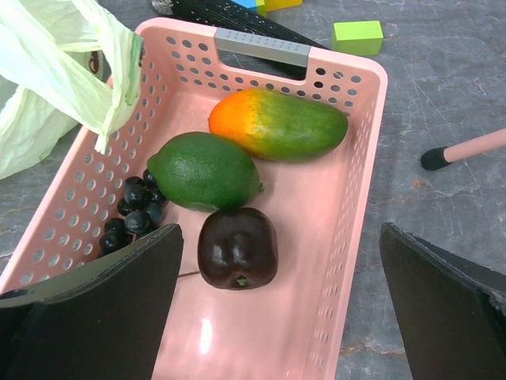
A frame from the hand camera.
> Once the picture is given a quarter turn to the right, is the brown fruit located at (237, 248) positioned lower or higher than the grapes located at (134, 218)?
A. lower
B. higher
A
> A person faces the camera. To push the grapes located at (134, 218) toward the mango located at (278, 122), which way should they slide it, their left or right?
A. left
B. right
A
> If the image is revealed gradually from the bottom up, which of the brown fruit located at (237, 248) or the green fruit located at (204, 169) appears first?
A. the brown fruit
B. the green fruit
A
